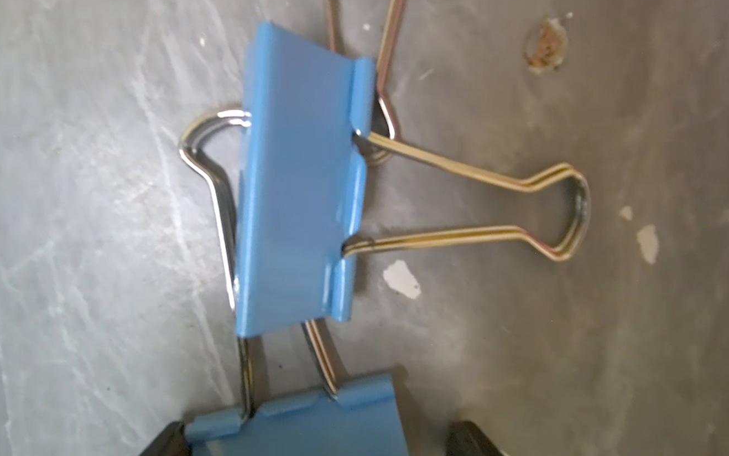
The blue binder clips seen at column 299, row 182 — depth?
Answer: 6.9 cm
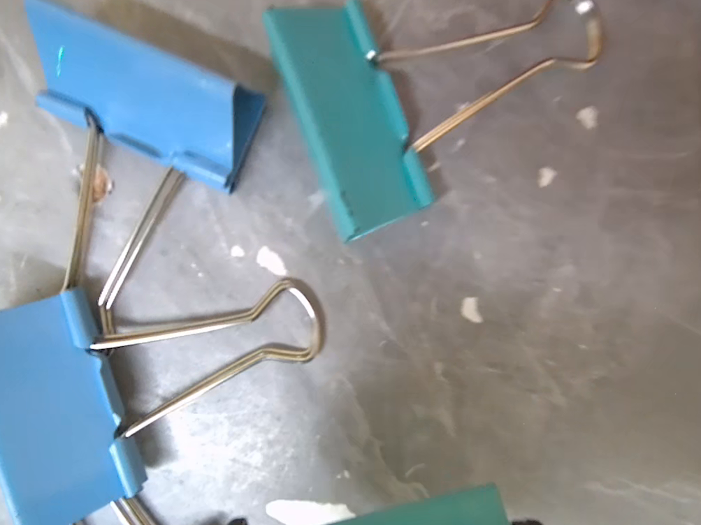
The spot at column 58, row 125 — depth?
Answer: 13.1 cm
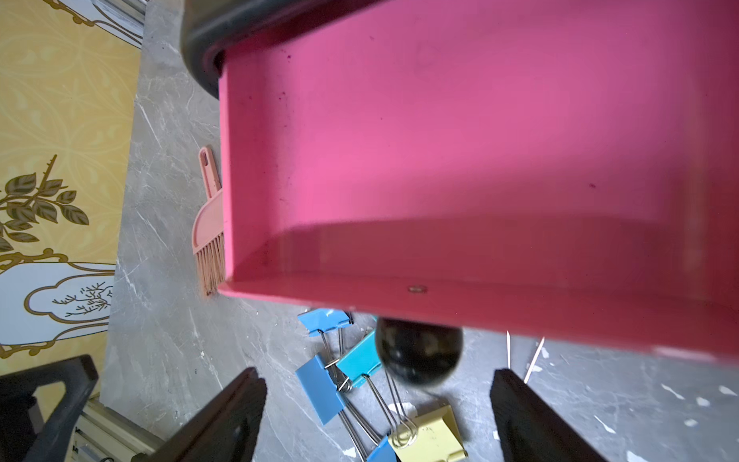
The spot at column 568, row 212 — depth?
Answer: 9.0 cm
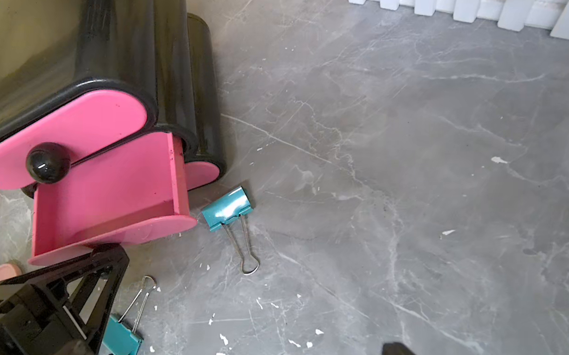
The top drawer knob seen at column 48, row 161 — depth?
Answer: 21.4 cm
